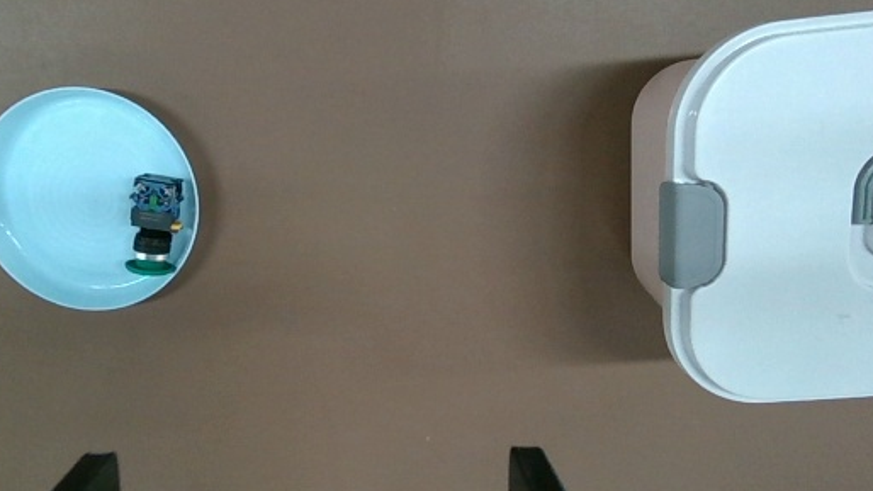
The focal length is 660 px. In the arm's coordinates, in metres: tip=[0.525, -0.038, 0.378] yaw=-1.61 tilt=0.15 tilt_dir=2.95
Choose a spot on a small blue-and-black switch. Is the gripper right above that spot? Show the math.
Small blue-and-black switch: pixel (155, 218)
Going straight down, the gripper lands at: (358, 177)
Offset right in the picture ≈ -0.160 m
Offset up in the picture ≈ -0.024 m
Picture right, in the arm's axes = (cos(yaw), sin(yaw)) = (cos(-1.61), sin(-1.61)) = (-0.039, -0.999)
Picture up, in the arm's axes = (-sin(yaw), cos(yaw)) = (0.999, -0.039)
Move = offset right × picture right + offset up × picture up = -0.160 × (-0.039, -0.999) + (-0.024) × (0.999, -0.039) = (-0.018, 0.161) m
Goal = tip + move = (0.525, -0.038) + (-0.018, 0.161) = (0.507, 0.123) m
Distance to move = √((-0.018)² + 0.161²) = 0.162 m
Lined up (within 0.02 m)? 0.162 ≥ 0.02, so no
